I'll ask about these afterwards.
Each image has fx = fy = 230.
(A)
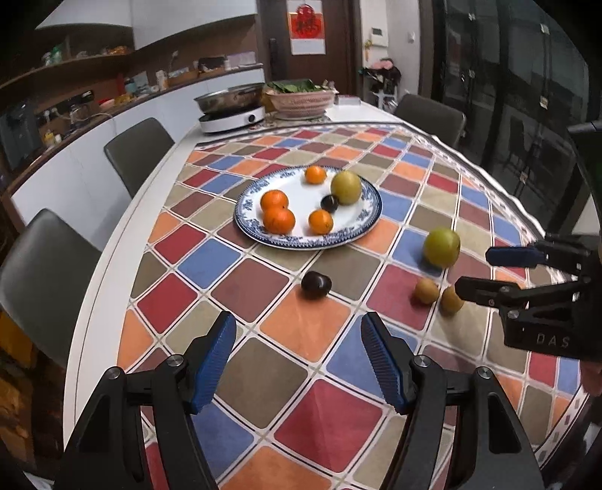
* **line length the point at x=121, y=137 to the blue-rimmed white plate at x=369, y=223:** 89 centimeters.
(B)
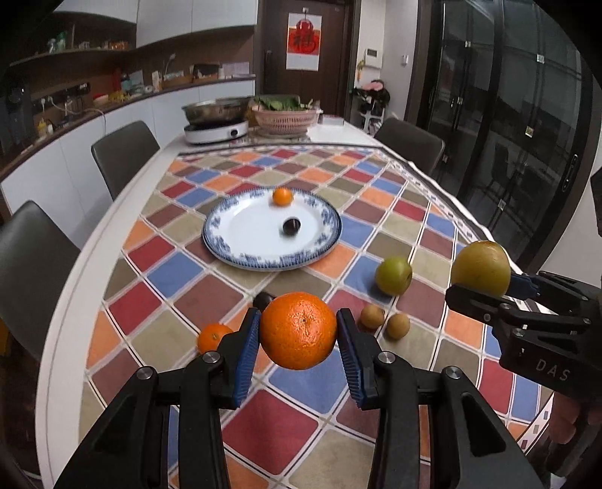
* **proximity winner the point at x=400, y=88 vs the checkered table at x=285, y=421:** The checkered table at x=285, y=421.
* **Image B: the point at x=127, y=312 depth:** 23 centimeters.
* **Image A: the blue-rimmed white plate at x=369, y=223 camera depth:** 29 centimeters.
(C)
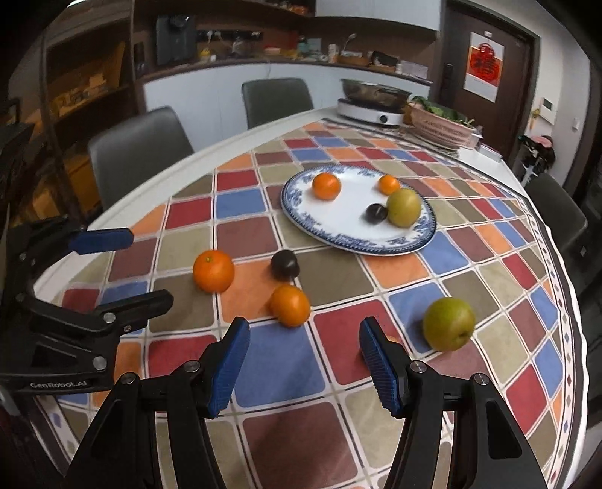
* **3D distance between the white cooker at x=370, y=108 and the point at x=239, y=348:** 77 centimeters.
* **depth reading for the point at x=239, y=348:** 10 centimeters.
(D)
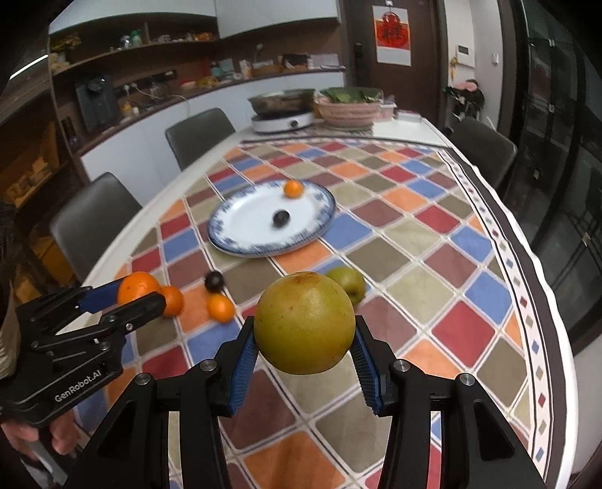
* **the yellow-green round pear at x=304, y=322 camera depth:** 9 centimeters.
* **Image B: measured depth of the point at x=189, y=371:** 7 centimeters.
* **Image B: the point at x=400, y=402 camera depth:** 5 centimeters.
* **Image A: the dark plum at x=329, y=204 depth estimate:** 31 centimeters.
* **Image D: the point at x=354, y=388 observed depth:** 19 centimeters.
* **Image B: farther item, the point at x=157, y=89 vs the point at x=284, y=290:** The point at x=157, y=89.
